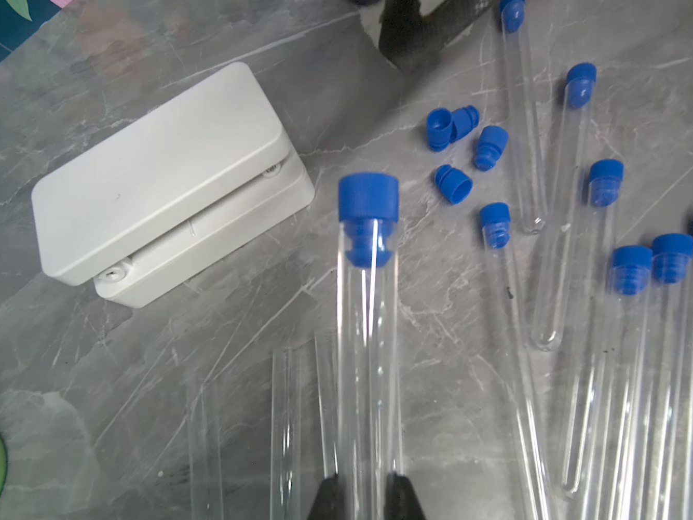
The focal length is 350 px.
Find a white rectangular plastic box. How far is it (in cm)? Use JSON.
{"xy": [161, 183], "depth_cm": 17.9}
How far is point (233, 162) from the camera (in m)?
0.18
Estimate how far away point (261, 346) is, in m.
0.20
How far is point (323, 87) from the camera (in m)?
0.25
